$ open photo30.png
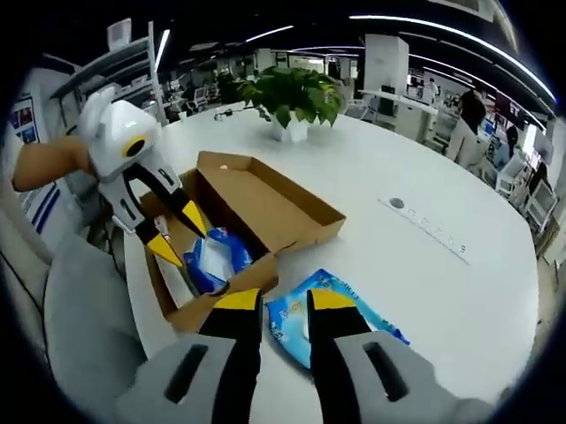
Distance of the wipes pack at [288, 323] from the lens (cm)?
19.2 centimetres
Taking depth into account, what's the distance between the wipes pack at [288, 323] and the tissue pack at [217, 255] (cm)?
13.9 centimetres
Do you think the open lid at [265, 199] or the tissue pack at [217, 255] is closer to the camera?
the tissue pack
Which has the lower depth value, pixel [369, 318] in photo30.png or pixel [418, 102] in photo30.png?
pixel [369, 318] in photo30.png
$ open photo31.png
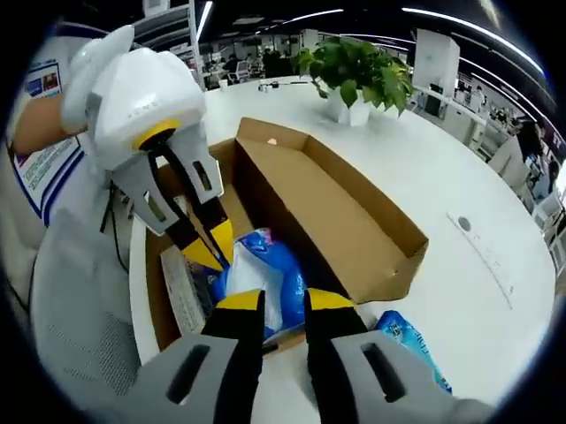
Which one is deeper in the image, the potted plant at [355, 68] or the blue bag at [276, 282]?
the potted plant
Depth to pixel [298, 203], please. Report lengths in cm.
19.3 centimetres
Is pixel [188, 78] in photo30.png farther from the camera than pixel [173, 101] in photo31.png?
yes
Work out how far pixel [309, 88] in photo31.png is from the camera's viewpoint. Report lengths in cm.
92.3 centimetres
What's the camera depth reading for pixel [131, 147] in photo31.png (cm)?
6.2 centimetres
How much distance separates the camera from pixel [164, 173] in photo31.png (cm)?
25.9 centimetres
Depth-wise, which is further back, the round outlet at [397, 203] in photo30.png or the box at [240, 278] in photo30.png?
the round outlet
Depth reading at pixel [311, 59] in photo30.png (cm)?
458.5 centimetres
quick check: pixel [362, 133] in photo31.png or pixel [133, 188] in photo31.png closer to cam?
pixel [133, 188] in photo31.png
